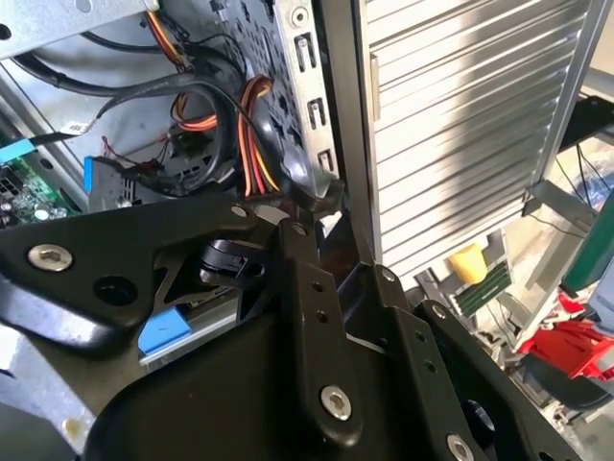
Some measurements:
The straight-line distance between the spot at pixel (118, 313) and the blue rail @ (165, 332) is 14.1 centimetres.
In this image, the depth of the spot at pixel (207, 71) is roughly 25.4 centimetres.
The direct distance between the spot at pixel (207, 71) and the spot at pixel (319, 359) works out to 23.5 centimetres.
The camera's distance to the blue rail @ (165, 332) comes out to 19.5 centimetres.
